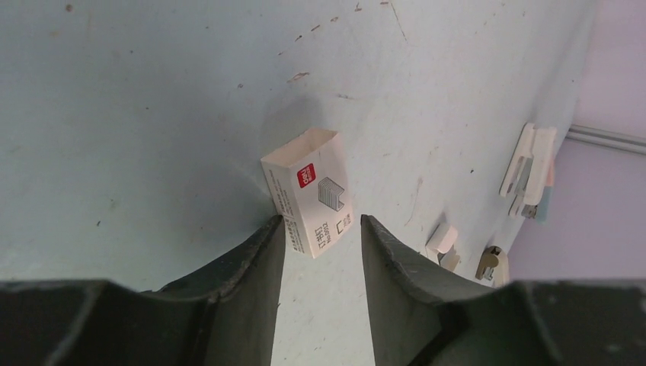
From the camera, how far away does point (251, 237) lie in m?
0.115

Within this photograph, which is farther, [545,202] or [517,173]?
[545,202]

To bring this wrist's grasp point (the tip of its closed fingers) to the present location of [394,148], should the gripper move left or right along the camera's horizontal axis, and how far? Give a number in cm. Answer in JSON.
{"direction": "right", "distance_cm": 4.5}

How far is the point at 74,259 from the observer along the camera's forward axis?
95 millimetres

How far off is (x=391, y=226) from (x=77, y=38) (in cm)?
20.6

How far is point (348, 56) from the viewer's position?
148 millimetres

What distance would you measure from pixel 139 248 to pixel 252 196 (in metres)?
0.045

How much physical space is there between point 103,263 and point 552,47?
499mm

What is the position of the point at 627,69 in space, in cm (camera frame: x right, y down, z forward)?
(53.7, -20.3, 57.7)

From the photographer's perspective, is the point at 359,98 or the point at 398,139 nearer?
the point at 359,98

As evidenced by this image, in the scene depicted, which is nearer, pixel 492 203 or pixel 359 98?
pixel 359 98

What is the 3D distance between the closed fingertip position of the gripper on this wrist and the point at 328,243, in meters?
0.014

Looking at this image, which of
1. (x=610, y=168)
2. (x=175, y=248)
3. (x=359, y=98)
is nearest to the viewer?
(x=175, y=248)

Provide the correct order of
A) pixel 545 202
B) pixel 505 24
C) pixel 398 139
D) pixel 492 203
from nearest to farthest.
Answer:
1. pixel 398 139
2. pixel 505 24
3. pixel 492 203
4. pixel 545 202

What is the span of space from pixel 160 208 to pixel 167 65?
0.046 metres

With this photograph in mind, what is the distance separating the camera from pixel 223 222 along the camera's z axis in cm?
12.9

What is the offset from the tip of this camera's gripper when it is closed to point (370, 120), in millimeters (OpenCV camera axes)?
(26, -52, 28)

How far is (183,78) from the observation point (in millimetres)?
99

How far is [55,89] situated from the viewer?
79 millimetres

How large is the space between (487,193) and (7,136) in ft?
1.426

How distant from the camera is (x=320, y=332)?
0.722 ft

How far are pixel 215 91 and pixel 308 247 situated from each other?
3.13 inches

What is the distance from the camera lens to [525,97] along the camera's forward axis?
389 millimetres

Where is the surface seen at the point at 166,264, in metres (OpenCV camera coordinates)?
(-0.057, 0.029, 0.117)

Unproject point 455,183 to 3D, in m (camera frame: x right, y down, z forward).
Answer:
(0.125, -0.001, 0.312)

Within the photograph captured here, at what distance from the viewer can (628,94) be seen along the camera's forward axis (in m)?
0.622

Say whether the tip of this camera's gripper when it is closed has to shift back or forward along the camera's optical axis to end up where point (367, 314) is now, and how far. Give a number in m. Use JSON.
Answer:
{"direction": "forward", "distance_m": 0.118}
